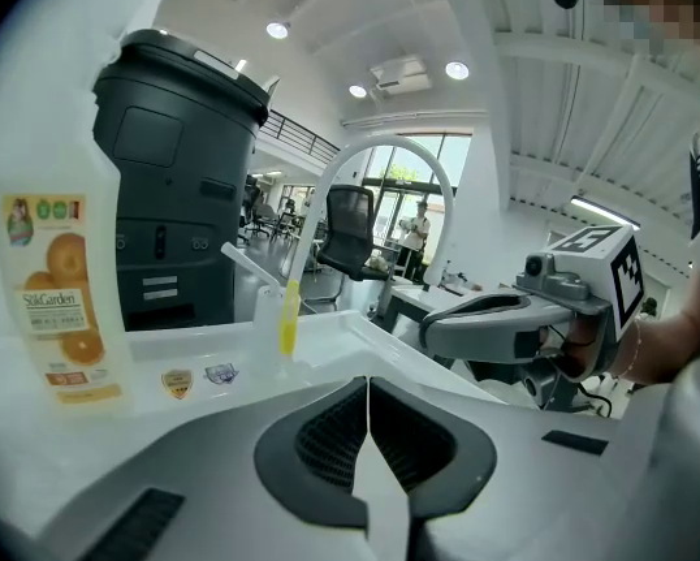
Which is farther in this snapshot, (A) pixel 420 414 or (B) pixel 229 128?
(B) pixel 229 128

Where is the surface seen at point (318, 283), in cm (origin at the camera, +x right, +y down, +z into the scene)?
(-40.0, 3.2, 245.7)

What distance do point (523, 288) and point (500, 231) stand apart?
183.90 inches

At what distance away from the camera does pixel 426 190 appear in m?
5.112

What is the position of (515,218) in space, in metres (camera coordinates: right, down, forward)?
(3.517, -1.372, 3.292)

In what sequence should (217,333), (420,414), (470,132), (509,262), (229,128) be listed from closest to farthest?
(420,414)
(217,333)
(229,128)
(509,262)
(470,132)

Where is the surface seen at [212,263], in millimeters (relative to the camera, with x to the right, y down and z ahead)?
(-437, -55, 564)

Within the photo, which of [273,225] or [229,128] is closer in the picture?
[229,128]

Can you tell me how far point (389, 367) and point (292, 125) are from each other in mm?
6764

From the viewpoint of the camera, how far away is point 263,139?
4.449 metres

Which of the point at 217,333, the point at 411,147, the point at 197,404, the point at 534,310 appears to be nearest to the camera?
the point at 534,310

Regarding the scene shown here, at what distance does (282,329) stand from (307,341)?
0.158m

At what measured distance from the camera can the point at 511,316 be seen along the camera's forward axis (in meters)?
0.097

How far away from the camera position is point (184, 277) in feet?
1.604

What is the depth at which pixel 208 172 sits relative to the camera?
17.62 inches

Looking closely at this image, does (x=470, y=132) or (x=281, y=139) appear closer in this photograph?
(x=470, y=132)

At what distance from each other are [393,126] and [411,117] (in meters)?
0.762

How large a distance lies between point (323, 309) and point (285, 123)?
578.5 centimetres

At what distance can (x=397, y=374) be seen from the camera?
0.338 m

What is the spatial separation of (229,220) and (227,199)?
6.8 cm

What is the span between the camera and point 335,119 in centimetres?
565.9

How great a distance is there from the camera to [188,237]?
0.465 m

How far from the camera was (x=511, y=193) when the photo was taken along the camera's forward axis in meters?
3.157
